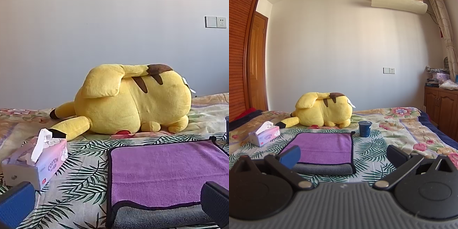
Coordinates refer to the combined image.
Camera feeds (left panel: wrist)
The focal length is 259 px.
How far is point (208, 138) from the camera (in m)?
0.67
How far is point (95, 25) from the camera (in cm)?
165.9
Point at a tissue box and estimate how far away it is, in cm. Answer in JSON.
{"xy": [38, 165], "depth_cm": 45.1}
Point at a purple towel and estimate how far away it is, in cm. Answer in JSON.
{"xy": [173, 172], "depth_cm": 50.3}
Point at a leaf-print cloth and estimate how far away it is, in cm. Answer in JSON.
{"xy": [83, 182], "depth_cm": 49.2}
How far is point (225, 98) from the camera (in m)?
1.06
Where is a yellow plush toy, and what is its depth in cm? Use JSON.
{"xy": [131, 102], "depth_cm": 78.2}
